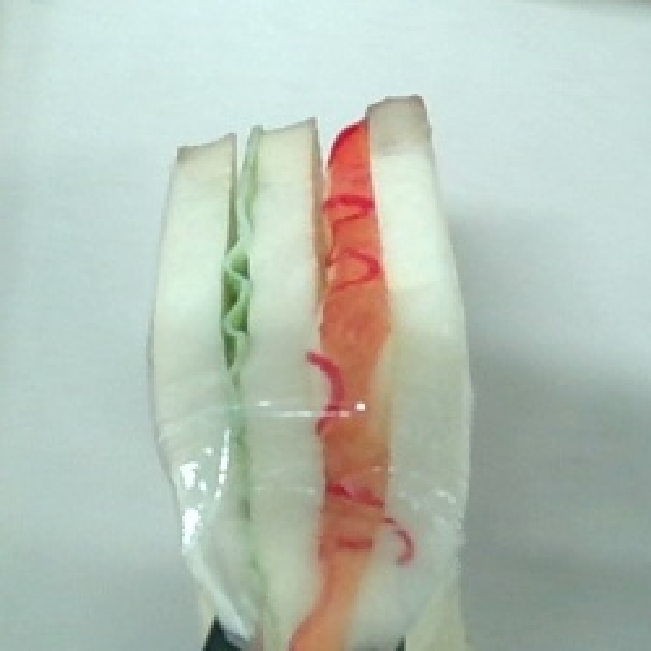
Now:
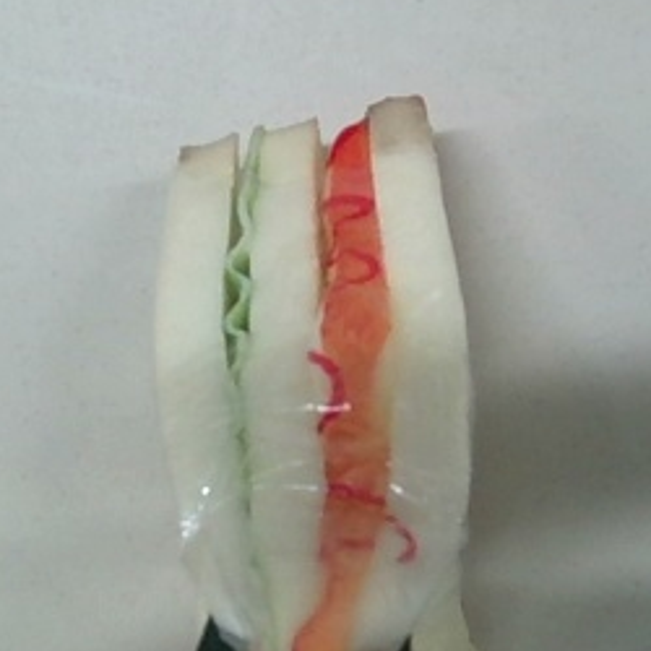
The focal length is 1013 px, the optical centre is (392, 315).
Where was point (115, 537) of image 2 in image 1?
hidden
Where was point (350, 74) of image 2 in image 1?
out of view
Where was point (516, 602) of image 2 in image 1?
out of view
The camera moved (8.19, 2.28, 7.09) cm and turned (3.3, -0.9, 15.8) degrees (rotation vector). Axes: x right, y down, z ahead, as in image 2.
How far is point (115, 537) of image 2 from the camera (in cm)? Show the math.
Match in image 1: hidden, so can't triangulate
Estimated depth ≈ 22.1 cm
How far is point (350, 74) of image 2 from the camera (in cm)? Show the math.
Match in image 1: out of view, so can't triangulate
Estimated depth ≈ 21.2 cm
